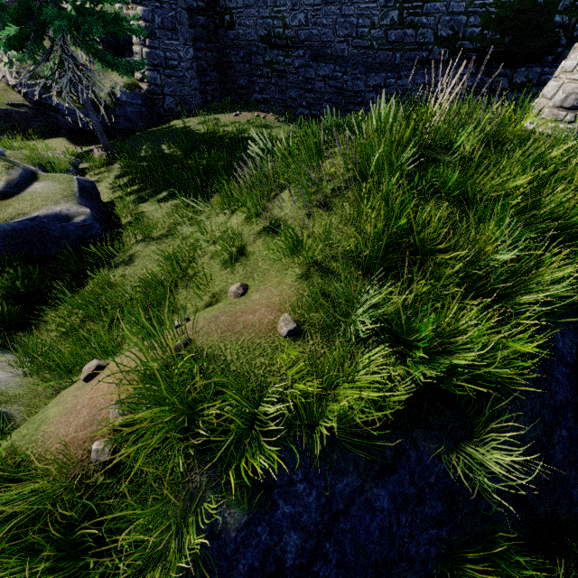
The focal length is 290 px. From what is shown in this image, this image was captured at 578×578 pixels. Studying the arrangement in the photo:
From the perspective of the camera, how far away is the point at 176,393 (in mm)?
2719

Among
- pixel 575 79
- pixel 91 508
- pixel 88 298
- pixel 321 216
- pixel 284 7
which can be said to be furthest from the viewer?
pixel 284 7

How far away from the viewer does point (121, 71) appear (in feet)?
36.7

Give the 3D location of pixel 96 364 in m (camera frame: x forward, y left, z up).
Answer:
(3.60, 2.40, -0.94)

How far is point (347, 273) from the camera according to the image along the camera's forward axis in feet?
12.8

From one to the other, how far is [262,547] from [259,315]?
2281mm

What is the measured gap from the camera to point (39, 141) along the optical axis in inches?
637

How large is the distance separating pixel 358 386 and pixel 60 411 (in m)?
3.21

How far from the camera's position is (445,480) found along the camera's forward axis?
130 inches

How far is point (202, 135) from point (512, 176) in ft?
41.4

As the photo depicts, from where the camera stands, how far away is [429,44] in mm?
13562

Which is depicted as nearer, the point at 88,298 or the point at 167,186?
the point at 88,298

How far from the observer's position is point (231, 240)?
5.27 m

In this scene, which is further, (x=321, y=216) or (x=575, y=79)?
(x=575, y=79)

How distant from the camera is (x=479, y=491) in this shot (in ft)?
11.3

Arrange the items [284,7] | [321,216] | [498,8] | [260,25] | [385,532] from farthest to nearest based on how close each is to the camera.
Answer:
[260,25]
[284,7]
[498,8]
[321,216]
[385,532]

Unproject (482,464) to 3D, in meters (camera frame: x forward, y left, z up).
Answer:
(3.45, -2.31, -2.10)

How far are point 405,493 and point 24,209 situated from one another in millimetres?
9719

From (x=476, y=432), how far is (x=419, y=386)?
0.95 metres

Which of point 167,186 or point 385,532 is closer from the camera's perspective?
point 385,532

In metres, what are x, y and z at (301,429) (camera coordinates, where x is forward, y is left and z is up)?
(2.86, -0.12, -1.39)

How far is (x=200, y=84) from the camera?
18.0 meters

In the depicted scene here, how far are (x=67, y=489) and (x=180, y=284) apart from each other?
3641 mm
